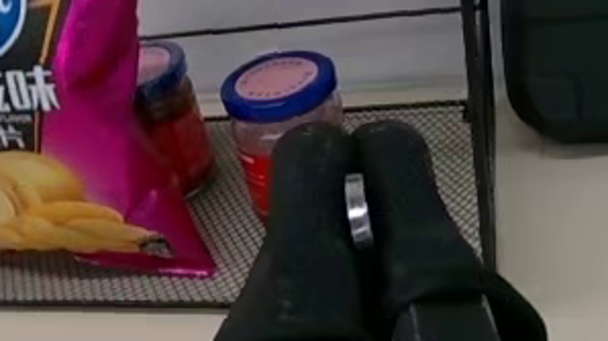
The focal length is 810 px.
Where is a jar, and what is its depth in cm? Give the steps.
Pixel: (170, 119)
Edges: (149, 44), (193, 193)
Size in the image = sqrt((193 - 149)^2 + (193 - 44)^2) = 155 px
Actual size ≈ 9.3 cm
Depth = focal length * actual size / size in the image = 810 * 9.3 / 155 = 48.6 cm
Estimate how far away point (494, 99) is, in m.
0.517
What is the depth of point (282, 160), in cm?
9.7
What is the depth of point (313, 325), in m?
0.065
